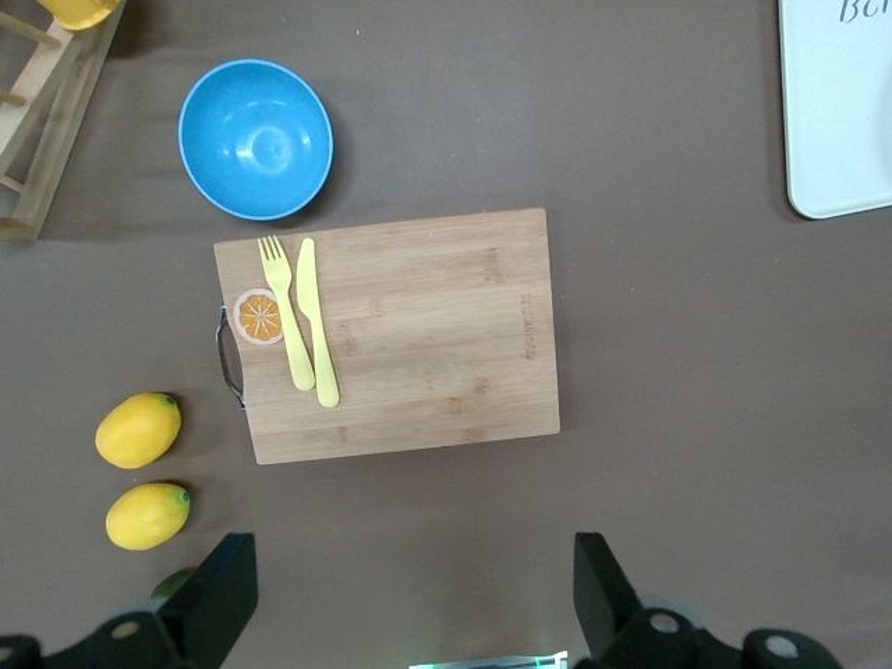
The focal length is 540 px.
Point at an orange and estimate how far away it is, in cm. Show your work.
Position in the image: (258, 321)
Endpoints: (255, 288), (259, 344)
Size in the image = √((259 − 255)² + (344 − 288)²) = 56 px
Real size ≈ 5.6 cm
Depth = focal length × real size ÷ size in the image = 540 × 5.6 ÷ 56 = 54.0 cm
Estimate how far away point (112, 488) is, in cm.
59.1
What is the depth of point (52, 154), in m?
0.504
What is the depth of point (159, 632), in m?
0.104
